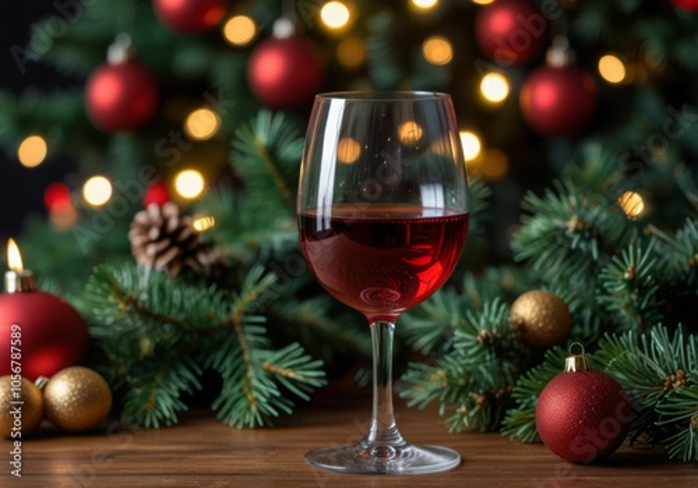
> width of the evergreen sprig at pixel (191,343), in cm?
11.0 cm
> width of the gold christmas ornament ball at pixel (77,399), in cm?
4.0 cm
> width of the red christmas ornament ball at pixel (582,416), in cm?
5.1 cm
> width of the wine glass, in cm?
8.9 cm
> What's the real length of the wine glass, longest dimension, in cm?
20.5 cm
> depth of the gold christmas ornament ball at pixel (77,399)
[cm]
103.6 cm
